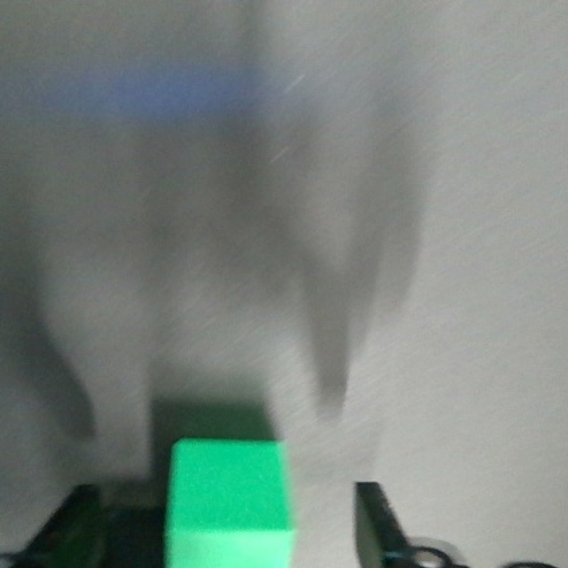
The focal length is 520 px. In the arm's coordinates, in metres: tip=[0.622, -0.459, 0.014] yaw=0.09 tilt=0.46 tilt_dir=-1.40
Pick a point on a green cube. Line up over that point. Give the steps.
Green cube: at (228, 523)
Spot straight below the gripper: (229, 524)
Gap right in the image ≈ 0.001 m
Gap up in the image ≈ 0.024 m
Image right, in the arm's axes = (cos(yaw), sin(yaw)) = (cos(0.09), sin(0.09)) = (0.996, 0.090)
Image up, in the arm's axes = (-sin(yaw), cos(yaw)) = (-0.090, 0.996)
Move = gap right · image right + gap up · image up = 0.001 · (0.996, 0.090) + 0.024 · (-0.090, 0.996) = (-0.001, 0.024) m
Goal = tip + move = (0.622, -0.459) + (-0.001, 0.024) = (0.621, -0.435) m
Length of the move = √((-0.001)² + 0.024²) = 0.024 m
Lined up already (within 0.02 m)? 0.024 ≥ 0.02, so no
